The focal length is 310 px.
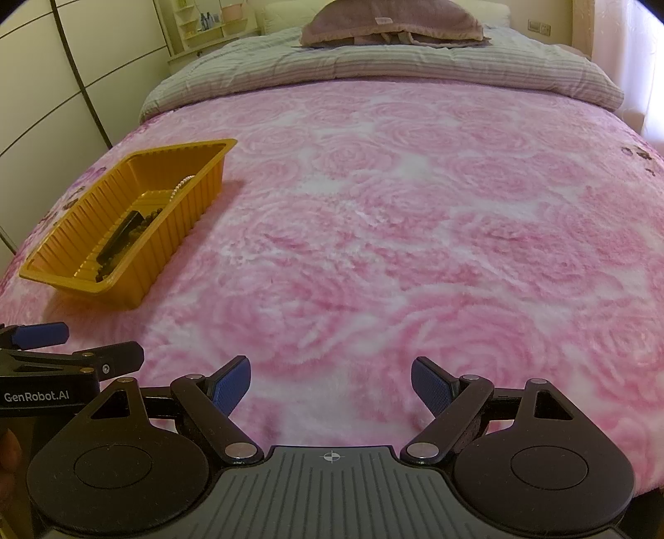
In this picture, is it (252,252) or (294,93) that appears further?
(294,93)

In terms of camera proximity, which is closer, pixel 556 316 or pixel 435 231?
pixel 556 316

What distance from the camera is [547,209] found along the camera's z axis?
28.3 centimetres

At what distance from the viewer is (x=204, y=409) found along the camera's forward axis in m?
0.072

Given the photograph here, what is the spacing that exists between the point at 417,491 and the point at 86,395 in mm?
130

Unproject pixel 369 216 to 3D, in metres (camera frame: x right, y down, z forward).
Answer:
(0.039, -0.071, 0.305)

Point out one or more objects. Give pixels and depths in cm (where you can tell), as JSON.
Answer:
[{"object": "pink blanket", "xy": [394, 231], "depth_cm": 28.4}, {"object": "cream wardrobe wall", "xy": [50, 83]}, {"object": "striped grey duvet", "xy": [373, 62], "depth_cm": 59.0}, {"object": "orange ribbed plastic tray", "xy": [174, 224], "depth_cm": 27.6}, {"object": "mauve pillow", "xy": [390, 20]}]

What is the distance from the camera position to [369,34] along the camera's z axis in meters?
0.582

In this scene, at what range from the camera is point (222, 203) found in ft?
1.158

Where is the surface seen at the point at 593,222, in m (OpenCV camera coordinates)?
(0.306, -0.075, 0.257)

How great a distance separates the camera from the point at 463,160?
1.198ft

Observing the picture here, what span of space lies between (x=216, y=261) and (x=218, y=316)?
7.0cm

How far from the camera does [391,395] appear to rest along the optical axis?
0.573ft

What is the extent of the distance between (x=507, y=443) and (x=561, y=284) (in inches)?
9.01

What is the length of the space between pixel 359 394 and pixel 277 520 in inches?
5.72

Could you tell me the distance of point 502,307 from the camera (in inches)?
8.16

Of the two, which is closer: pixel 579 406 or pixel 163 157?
pixel 579 406

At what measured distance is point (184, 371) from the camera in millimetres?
203
